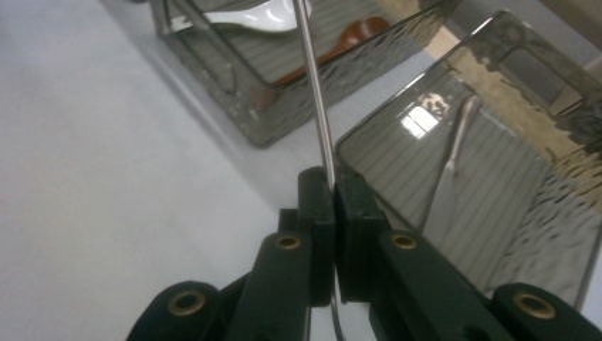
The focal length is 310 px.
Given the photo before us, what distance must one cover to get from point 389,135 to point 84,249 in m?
0.25

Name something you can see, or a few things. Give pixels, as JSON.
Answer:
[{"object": "thin metal utensil", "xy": [315, 85]}]

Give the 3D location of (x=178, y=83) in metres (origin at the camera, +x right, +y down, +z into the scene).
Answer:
(-0.101, -0.073, 0.255)

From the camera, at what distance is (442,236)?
251 millimetres

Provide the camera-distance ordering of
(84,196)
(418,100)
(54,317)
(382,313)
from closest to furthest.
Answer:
1. (382,313)
2. (54,317)
3. (84,196)
4. (418,100)

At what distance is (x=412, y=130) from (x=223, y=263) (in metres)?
0.21

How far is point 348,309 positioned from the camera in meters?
0.21

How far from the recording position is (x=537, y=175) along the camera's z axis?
0.31m

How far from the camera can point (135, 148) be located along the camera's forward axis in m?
0.22

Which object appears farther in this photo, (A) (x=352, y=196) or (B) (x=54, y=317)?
(B) (x=54, y=317)

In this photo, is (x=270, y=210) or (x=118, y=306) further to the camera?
(x=270, y=210)

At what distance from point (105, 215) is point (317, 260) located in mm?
180

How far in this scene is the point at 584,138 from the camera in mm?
299

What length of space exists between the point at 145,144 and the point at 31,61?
0.11 metres

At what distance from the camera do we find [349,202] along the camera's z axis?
0.08 metres

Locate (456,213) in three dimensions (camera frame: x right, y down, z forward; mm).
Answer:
(135, 37, 266)

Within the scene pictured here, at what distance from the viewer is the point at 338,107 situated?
0.934 feet

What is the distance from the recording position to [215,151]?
0.779ft
